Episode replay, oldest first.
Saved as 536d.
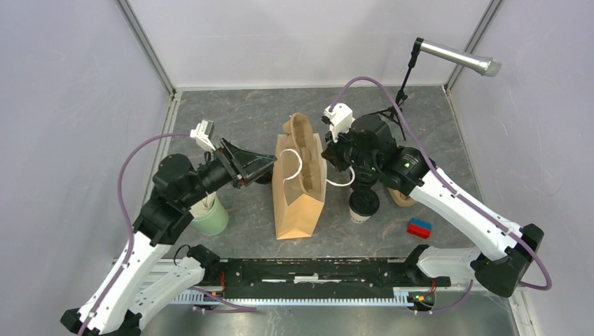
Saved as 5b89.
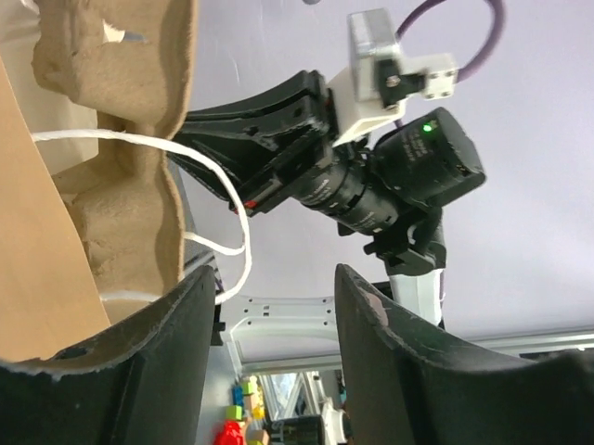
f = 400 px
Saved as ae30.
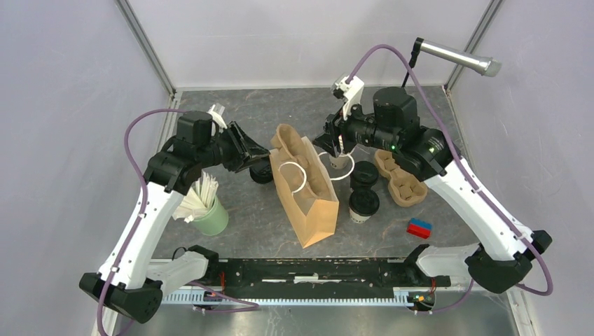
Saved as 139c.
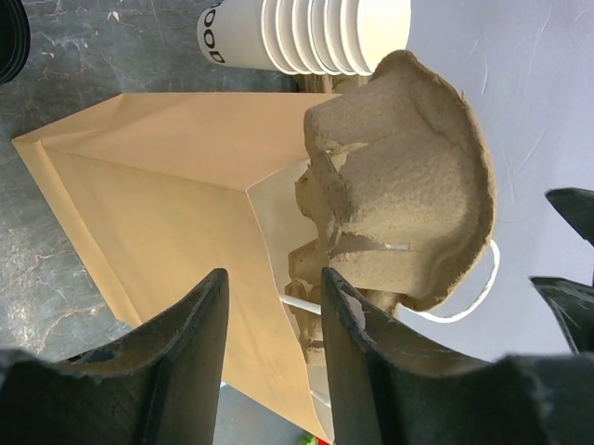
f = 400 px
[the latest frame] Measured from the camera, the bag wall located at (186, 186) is 18.0 centimeters away.
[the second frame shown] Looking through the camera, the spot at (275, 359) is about 92.1 centimeters away.
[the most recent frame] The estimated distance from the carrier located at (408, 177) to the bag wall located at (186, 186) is 9.8 centimeters.
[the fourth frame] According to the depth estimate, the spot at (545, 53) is 69.3 centimeters from the camera.
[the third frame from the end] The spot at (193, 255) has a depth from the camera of 83.3 centimeters.
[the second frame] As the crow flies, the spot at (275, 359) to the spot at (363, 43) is 81.3 centimeters.
